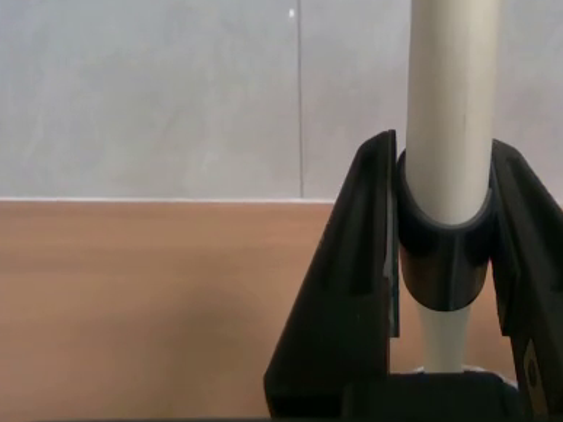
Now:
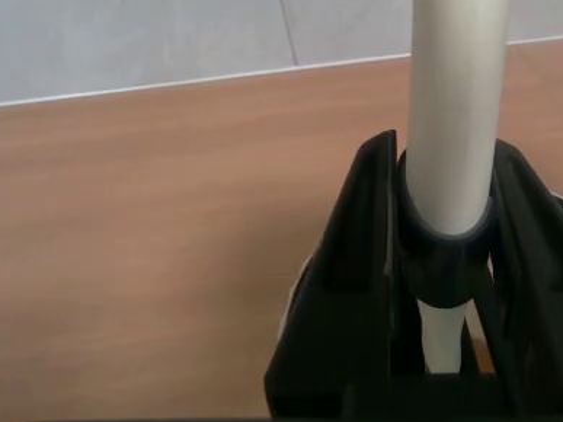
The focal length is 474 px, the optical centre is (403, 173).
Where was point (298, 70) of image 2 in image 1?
[303, 202]
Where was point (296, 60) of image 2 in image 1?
[302, 193]
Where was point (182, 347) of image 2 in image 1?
out of view
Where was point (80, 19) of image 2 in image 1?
[122, 136]
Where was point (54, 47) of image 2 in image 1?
[90, 154]
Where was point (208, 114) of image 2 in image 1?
[219, 235]
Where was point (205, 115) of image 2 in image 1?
[216, 236]
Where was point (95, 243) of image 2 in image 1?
[102, 353]
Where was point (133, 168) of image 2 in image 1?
[145, 280]
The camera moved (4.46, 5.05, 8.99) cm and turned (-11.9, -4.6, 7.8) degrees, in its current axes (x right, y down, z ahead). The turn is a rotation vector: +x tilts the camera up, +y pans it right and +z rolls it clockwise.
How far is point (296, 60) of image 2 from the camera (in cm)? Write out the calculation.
Match in image 1: (302, 193)
Lens distortion: small
Without the rotation = (302, 193) rotated by (11.9, 4.6, -7.8) degrees = (337, 105)
Parallax in y = 105 − 60 = 45 px
Pixels from centre = 105 − 173 = -68 px
Depth = (focal length × move down − pixels from centre × move ahead) / parallax = (474 × 5.05 − (-68) × 8.99) / 45 = (2393.7 − (-611.32)) / 45 = 3005.02 / 45 = 66.8 cm
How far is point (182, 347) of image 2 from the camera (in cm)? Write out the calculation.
Match in image 1: out of view, so can't triangulate
Estimated depth ≈ 37.3 cm
